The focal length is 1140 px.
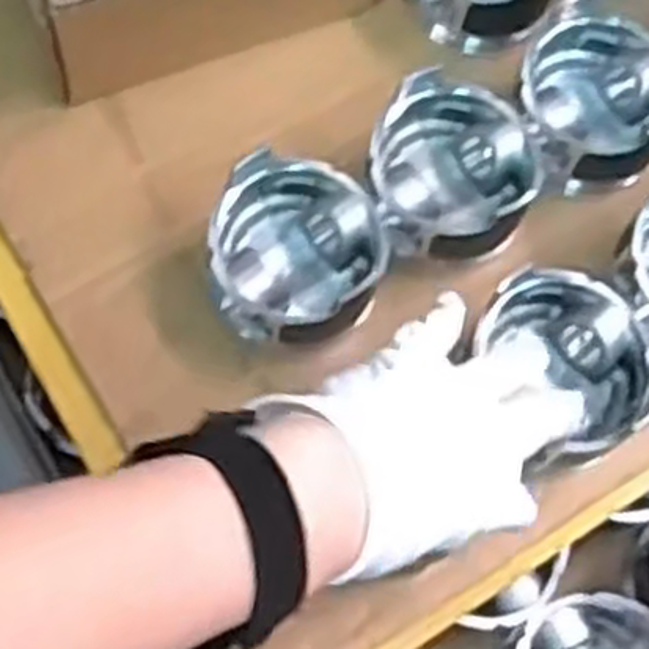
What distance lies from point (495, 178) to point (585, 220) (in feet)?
0.241

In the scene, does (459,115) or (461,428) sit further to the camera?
(459,115)

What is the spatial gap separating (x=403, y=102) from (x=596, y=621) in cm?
29.1

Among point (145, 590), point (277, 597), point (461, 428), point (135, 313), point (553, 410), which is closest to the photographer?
point (145, 590)

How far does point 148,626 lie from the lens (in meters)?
0.324

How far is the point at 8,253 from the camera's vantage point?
1.969 ft

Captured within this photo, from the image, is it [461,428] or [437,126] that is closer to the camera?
[461,428]

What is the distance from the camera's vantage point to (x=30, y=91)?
2.090 ft

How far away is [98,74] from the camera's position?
24.75 inches

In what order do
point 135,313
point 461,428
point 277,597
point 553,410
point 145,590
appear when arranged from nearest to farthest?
point 145,590 < point 277,597 < point 461,428 < point 553,410 < point 135,313

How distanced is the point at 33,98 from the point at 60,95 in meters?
0.018

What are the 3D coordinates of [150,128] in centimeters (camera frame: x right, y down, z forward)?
(-9.8, -11.0, 62.7)

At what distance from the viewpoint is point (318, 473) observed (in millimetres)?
371

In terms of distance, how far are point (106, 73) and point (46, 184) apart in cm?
7.4

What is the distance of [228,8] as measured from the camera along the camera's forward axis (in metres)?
0.648

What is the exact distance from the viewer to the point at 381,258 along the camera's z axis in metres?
0.558

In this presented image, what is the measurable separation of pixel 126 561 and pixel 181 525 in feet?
0.068

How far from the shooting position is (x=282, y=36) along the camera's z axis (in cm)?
66.7

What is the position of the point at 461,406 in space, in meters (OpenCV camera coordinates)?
(0.053, 0.031, 0.461)

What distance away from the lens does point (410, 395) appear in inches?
17.52

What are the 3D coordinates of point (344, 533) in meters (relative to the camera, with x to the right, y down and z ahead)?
(0.006, 0.067, 0.381)

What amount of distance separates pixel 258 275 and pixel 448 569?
168mm
